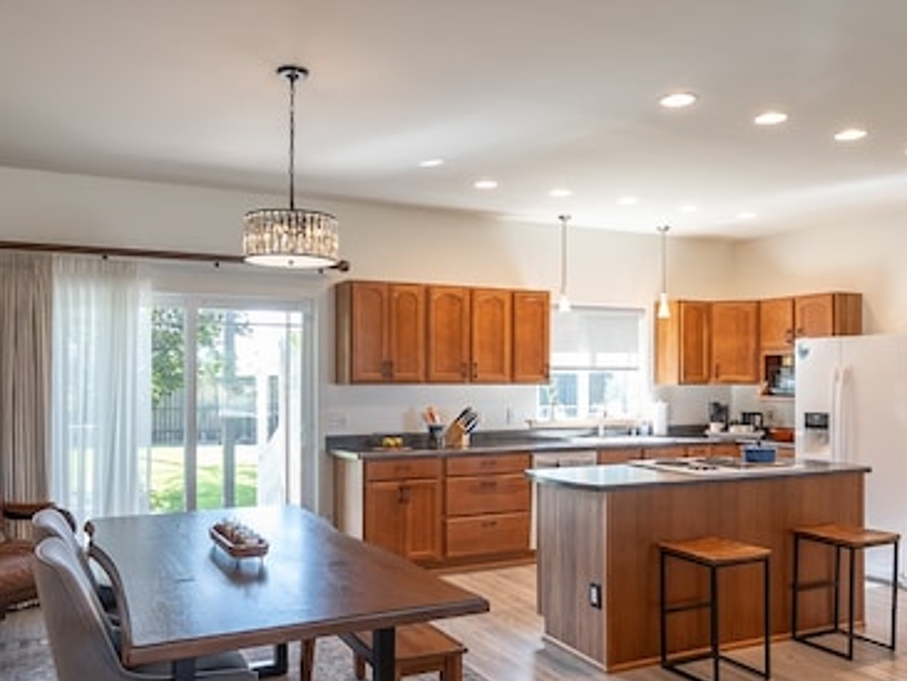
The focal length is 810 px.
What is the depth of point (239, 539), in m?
2.98
